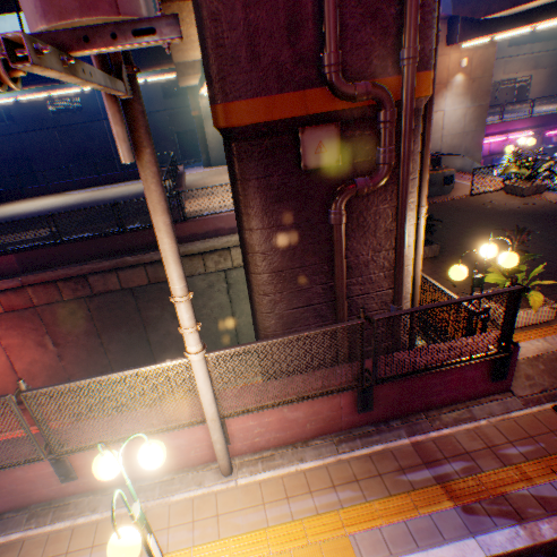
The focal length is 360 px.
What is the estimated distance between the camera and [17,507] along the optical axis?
17.0 feet

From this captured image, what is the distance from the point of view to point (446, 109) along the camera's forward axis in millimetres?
23640

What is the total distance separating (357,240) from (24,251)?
13600 mm

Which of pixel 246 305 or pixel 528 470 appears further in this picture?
pixel 246 305

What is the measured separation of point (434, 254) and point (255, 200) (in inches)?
293

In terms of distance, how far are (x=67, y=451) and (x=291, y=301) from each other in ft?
13.6

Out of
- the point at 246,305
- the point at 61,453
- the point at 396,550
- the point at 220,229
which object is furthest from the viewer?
the point at 246,305

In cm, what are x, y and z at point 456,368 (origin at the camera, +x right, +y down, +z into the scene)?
(283, 145, 601)

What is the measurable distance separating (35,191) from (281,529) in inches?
1466

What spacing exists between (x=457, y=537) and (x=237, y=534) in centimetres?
276

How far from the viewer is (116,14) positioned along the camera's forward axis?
2.08m

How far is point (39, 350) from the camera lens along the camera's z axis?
1527 centimetres

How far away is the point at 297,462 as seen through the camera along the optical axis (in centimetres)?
560

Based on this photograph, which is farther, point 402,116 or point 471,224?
point 471,224

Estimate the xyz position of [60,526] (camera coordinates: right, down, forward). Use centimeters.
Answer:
(-317, 361, 494)

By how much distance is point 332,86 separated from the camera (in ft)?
16.4

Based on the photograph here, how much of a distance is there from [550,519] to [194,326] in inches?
197

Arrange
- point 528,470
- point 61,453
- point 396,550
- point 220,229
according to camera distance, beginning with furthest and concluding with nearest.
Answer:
point 220,229 → point 528,470 → point 61,453 → point 396,550

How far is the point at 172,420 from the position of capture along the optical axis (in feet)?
16.2

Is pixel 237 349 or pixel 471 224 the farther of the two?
pixel 471 224

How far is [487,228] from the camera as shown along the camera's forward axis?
13.0m

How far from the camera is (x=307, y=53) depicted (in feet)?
16.4

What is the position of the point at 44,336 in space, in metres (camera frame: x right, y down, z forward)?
(-10.28, 2.56, 15.09)
